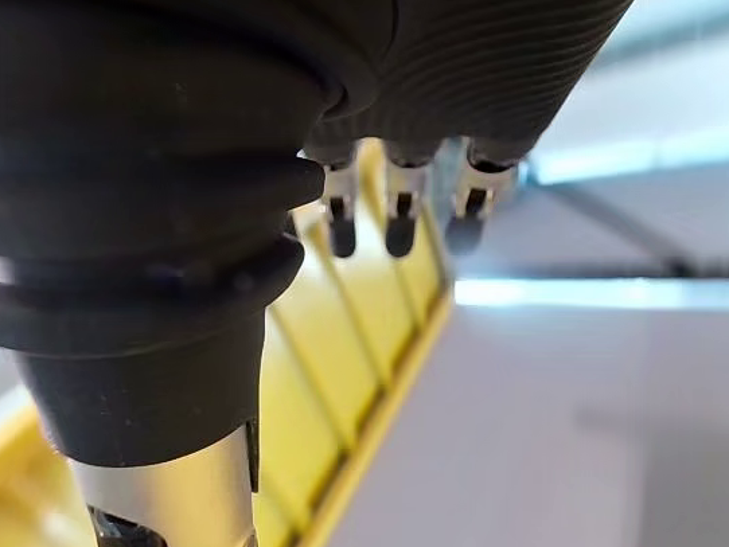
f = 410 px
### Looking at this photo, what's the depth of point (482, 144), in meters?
Roughly 0.110 meters

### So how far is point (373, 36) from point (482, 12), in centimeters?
Roughly 1.8 centimeters

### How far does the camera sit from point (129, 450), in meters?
Roughly 0.062 meters

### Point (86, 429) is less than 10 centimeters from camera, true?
Yes

